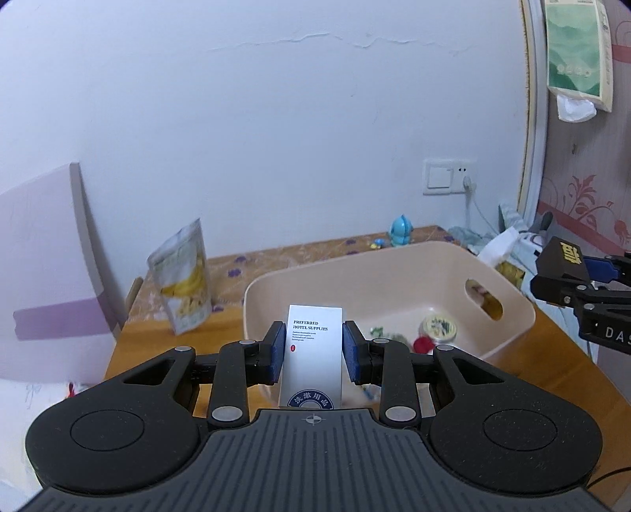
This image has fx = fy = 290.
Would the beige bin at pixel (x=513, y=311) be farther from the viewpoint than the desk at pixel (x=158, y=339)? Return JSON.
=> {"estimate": false}
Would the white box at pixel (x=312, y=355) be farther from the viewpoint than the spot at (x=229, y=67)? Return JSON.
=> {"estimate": false}
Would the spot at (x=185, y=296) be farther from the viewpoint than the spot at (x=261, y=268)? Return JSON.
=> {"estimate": false}
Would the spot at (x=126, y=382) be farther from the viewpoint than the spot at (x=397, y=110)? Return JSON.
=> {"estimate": false}
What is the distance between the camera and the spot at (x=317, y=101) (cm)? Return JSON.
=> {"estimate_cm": 53.5}
